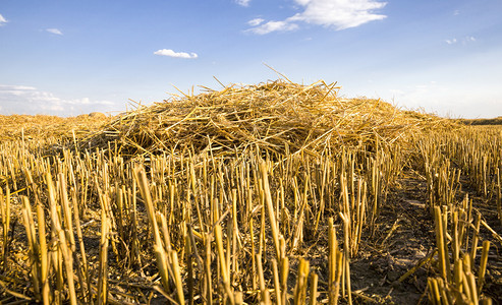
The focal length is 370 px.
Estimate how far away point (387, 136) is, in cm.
199.4
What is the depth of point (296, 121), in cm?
182.6
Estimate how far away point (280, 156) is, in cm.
172.1
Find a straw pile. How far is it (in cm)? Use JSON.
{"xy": [260, 120], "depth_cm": 183.8}
